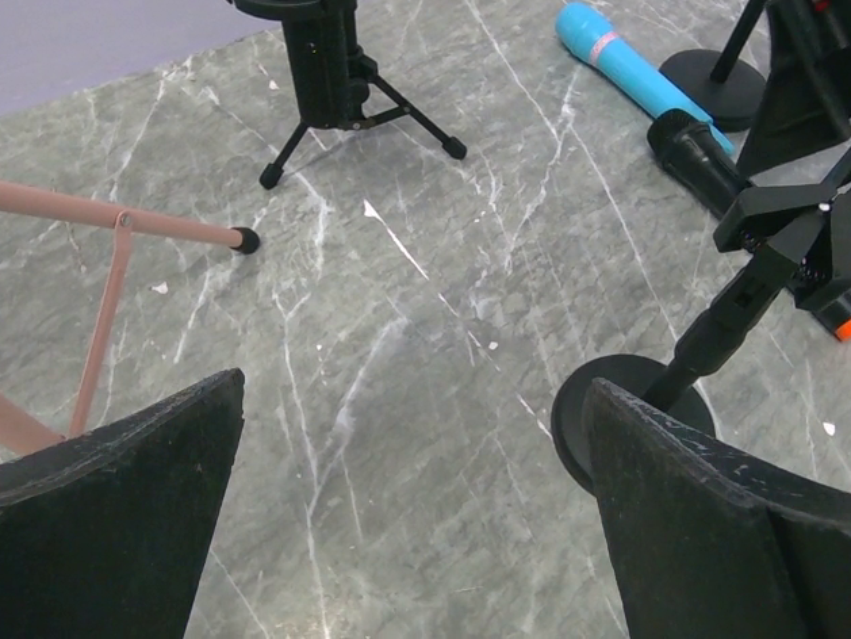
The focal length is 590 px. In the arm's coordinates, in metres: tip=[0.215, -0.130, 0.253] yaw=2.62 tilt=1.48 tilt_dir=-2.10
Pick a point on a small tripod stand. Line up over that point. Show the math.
Small tripod stand: pixel (789, 222)
Spot straight below the gripper: (408, 572)
Offset right in the image ≈ 0.141 m
Offset up in the image ≈ 0.084 m
Image right, in the arm's axes = (cos(yaw), sin(yaw)) = (cos(2.62), sin(2.62)) = (-0.867, 0.498)
Image up, in the arm's axes = (-sin(yaw), cos(yaw)) = (-0.498, -0.867)
Move = offset right · image right + offset up · image up = 0.141 · (-0.867, 0.498) + 0.084 · (-0.498, -0.867) = (-0.164, -0.003) m
Target = tip + move = (0.215, -0.130) + (-0.164, -0.003) = (0.051, -0.133) m
Length of the move = √((-0.164)² + (-0.003)²) = 0.164 m
Lined up before moving (within 0.02 m)? 0.164 ≥ 0.02, so no
